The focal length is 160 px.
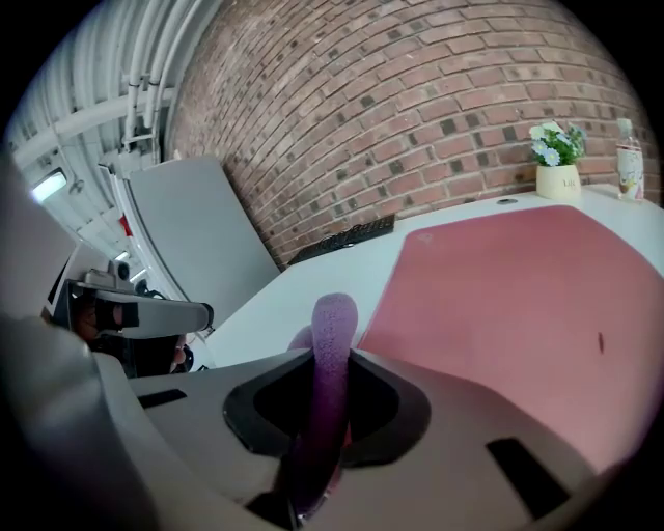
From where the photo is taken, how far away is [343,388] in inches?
3.36

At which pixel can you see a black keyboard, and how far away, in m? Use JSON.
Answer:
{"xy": [342, 239], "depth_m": 0.511}

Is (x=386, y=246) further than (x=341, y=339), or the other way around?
(x=386, y=246)

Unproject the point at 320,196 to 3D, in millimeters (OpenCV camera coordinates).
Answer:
(-50, -304, 609)

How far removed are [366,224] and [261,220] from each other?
0.646 meters

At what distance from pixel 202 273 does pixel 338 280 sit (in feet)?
2.136

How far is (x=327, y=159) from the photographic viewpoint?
1.662 ft

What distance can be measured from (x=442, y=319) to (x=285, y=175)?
749mm

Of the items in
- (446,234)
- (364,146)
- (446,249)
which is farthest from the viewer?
(364,146)

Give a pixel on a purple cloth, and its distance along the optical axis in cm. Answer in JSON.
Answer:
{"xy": [330, 363], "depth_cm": 8.5}

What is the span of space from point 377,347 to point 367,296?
0.309ft

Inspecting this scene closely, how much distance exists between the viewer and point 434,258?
0.225 m

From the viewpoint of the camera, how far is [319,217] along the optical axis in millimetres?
669

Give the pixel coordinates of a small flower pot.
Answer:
[557, 166]

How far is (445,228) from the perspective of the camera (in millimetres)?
288

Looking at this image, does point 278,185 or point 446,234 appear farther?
point 278,185

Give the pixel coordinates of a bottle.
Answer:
[627, 156]

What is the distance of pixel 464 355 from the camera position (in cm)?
9.4

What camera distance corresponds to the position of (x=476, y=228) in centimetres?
22.9

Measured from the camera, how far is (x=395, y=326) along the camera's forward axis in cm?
15.7

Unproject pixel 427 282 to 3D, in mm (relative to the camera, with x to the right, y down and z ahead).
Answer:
(126, 16, 188)
